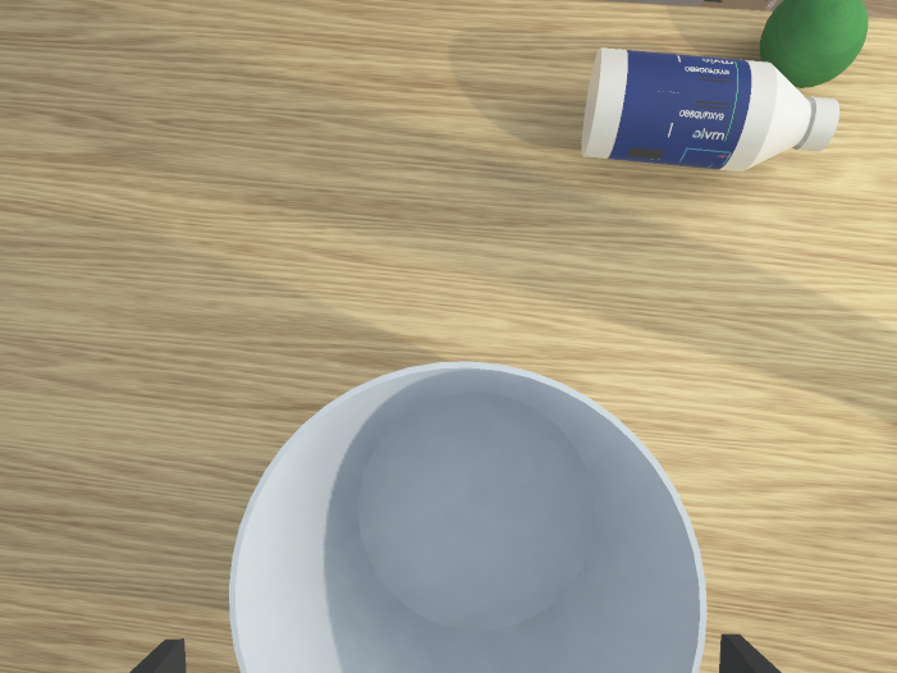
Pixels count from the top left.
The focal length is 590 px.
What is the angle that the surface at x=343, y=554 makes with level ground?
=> 80°.
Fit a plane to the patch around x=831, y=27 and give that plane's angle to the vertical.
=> 69°.
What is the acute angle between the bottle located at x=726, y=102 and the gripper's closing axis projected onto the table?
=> 7°.
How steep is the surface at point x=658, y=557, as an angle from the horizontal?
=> 85°.
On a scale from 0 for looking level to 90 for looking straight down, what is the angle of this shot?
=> 85°.
